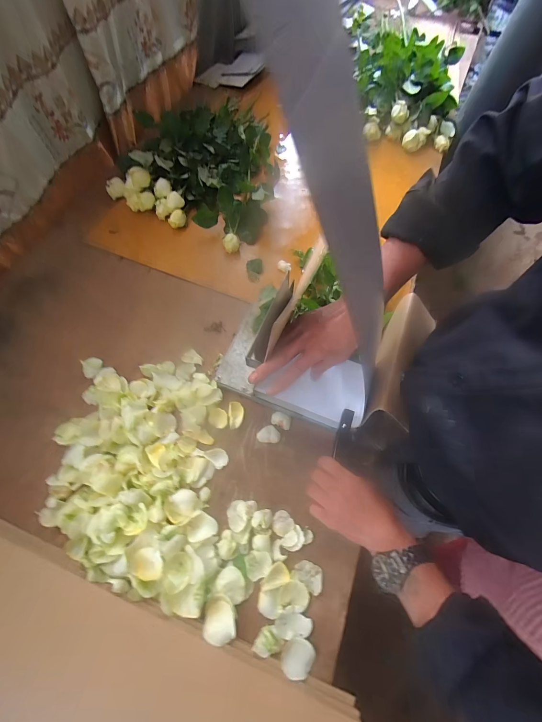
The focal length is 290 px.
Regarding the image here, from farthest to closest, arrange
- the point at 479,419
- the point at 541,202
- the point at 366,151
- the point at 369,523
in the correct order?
the point at 366,151
the point at 369,523
the point at 541,202
the point at 479,419

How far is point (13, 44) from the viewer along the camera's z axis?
20.54 inches

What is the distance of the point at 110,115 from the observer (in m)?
0.738

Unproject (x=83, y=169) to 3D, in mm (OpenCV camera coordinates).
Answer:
(-469, -480, 719)

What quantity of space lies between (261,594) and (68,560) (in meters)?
0.299

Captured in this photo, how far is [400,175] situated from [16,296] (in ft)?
3.681

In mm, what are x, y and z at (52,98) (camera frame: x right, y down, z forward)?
(-466, -561, 614)

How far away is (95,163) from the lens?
750 millimetres

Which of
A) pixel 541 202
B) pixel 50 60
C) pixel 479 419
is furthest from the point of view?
pixel 50 60

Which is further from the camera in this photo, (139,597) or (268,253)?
(268,253)

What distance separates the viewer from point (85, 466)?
0.477m

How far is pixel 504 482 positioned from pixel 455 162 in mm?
334

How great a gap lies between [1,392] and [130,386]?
24.1 cm

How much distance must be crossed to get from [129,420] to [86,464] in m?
0.095

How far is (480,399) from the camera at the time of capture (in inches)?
9.67

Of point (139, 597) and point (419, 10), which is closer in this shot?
point (139, 597)

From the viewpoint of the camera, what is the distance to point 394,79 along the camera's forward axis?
3.087 feet

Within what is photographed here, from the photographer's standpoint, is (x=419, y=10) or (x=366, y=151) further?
(x=419, y=10)

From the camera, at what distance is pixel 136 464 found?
0.481 m

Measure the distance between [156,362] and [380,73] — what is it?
1.165m

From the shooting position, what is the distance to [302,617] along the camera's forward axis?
16.80 inches

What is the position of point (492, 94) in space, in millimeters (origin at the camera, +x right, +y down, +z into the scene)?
(746, -900, 968)

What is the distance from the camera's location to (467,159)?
0.314 meters
